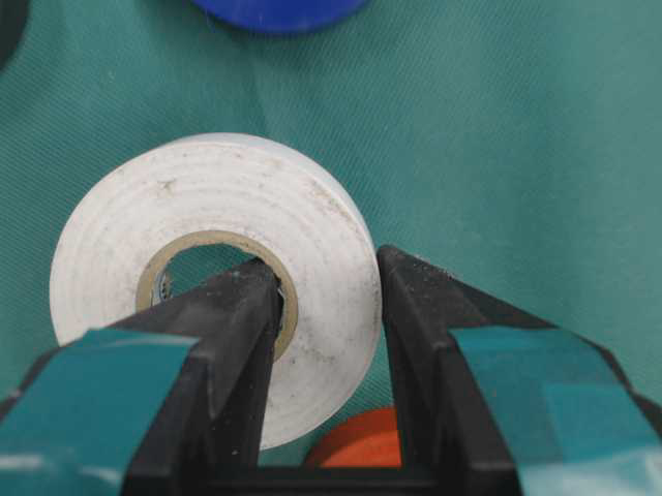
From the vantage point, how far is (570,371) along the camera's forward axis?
0.090m

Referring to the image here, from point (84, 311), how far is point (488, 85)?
13.6 centimetres

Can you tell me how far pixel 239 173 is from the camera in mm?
134

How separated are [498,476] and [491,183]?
0.151m

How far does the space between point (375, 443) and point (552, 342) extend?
120 mm

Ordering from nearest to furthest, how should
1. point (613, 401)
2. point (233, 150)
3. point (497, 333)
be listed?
1. point (613, 401)
2. point (497, 333)
3. point (233, 150)

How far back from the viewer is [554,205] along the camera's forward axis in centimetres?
21.0

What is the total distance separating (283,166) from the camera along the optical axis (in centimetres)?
13.4

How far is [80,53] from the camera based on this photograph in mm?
202

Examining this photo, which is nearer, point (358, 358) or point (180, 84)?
point (358, 358)

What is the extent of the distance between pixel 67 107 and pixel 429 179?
11.6 cm

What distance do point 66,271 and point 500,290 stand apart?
13.6cm

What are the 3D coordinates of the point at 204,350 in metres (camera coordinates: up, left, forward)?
(-0.015, 0.016, 0.091)

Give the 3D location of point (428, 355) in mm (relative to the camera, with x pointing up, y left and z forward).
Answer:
(-16, -15, 95)

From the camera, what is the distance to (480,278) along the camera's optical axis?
21.5cm

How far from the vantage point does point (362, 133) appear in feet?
0.678

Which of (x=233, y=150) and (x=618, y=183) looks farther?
(x=618, y=183)

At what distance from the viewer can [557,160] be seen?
20.8 cm

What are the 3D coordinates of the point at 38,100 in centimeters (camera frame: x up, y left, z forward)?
(4.5, 8.9, 20.5)

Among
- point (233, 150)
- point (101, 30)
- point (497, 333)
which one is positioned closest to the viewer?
point (497, 333)

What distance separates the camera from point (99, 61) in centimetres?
20.3

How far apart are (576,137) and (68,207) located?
16.3cm

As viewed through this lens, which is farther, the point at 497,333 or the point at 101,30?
the point at 101,30
